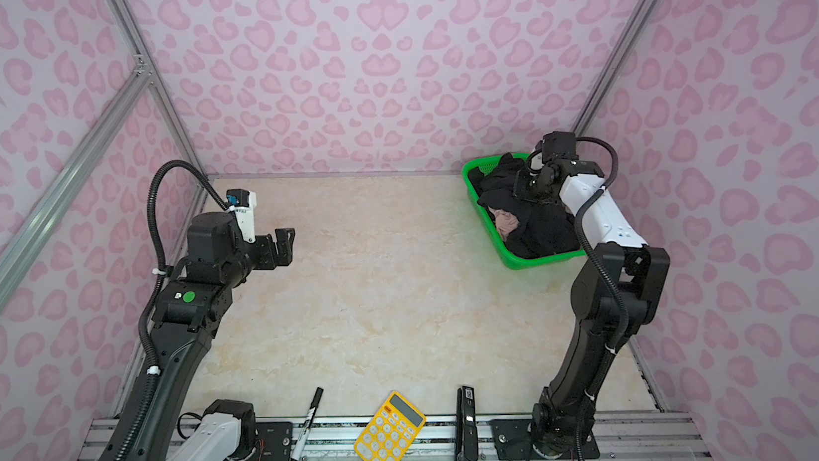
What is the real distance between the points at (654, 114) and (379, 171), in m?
0.740
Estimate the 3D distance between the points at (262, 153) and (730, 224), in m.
1.148
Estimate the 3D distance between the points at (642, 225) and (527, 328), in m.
0.379
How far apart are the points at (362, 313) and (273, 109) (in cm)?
62.5
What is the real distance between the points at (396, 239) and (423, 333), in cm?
28.0
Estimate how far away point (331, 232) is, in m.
1.088
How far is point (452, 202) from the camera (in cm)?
116.0
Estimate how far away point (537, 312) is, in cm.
93.2
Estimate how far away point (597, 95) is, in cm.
101.3
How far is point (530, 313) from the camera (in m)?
0.926
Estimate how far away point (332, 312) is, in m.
0.936
